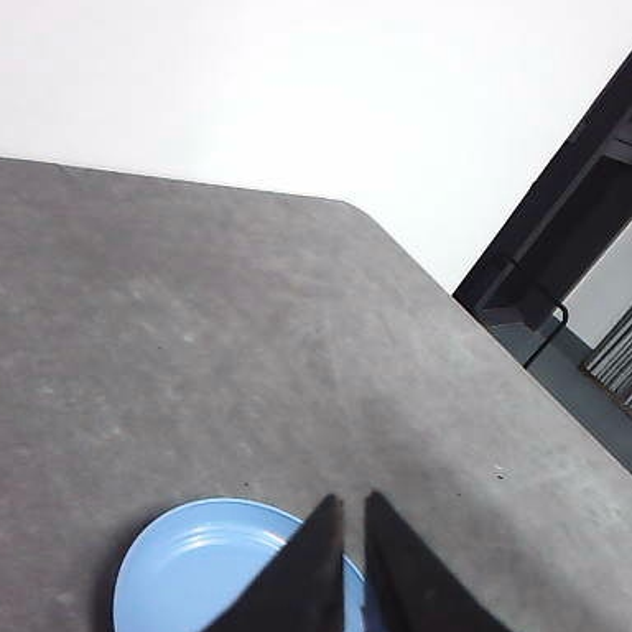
estimated depth of the plate at [203, 581] - 503 mm
Fingers up or down in cam image for the plate at [203, 581] - down
fingertip-to-plate at [203, 581] lateral offset - left 103 mm
